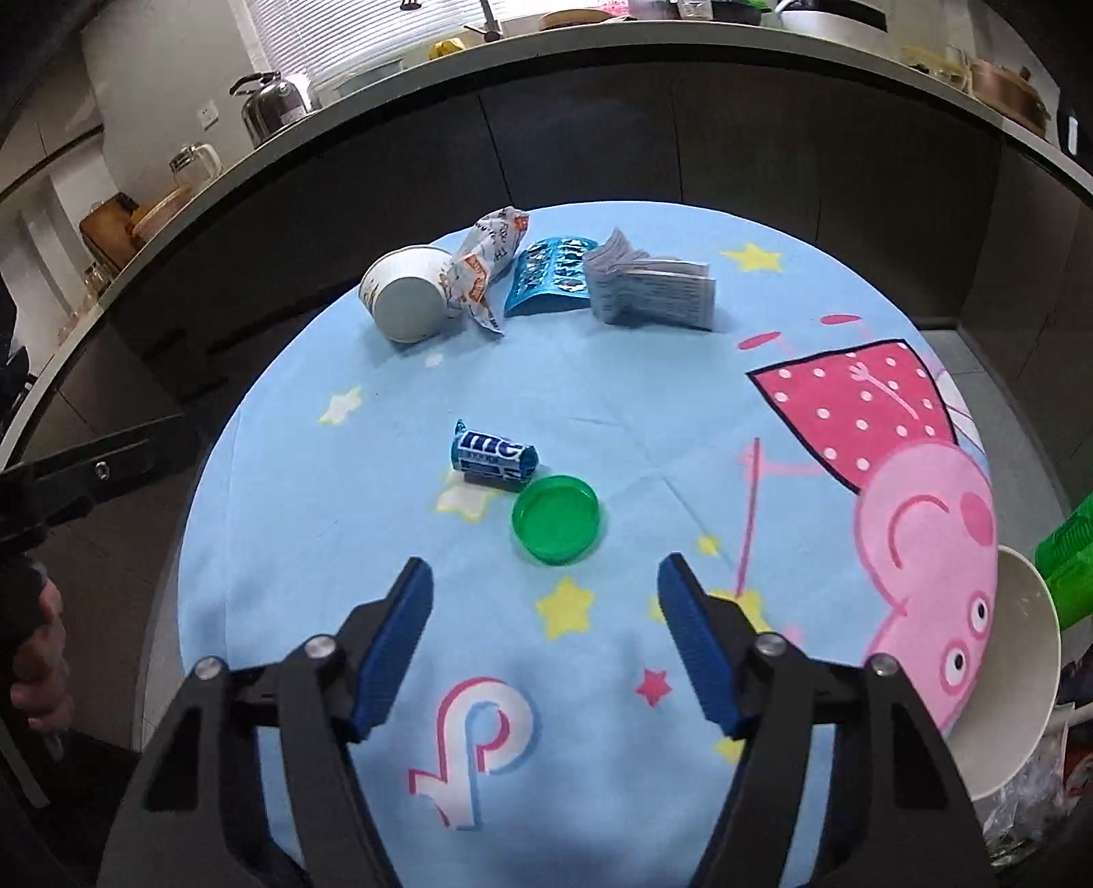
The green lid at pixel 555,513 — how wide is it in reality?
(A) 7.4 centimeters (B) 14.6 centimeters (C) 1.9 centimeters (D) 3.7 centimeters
(D)
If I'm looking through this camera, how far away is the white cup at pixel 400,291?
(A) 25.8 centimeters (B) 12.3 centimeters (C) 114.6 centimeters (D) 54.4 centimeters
(A)
